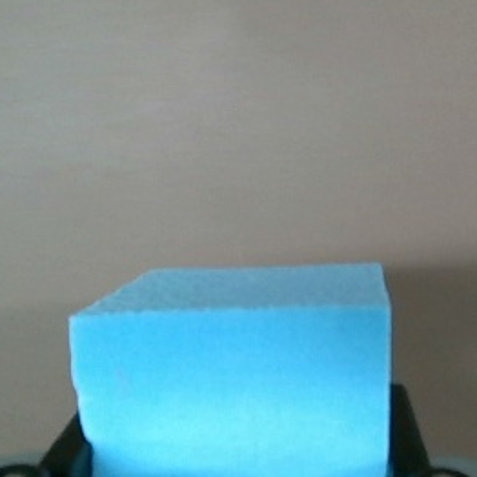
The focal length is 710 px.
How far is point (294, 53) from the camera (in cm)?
27.8
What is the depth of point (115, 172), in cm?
27.8
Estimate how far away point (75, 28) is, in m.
0.279
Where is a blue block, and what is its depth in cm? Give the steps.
Location: (233, 385)
Edges: (84, 429), (386, 429)
Apparent size = 386 − 84 = 302 px
Actual size ≈ 5.5 cm
Depth = focal length × actual size ÷ apparent size = 710 × 5.5 ÷ 302 = 12.9 cm
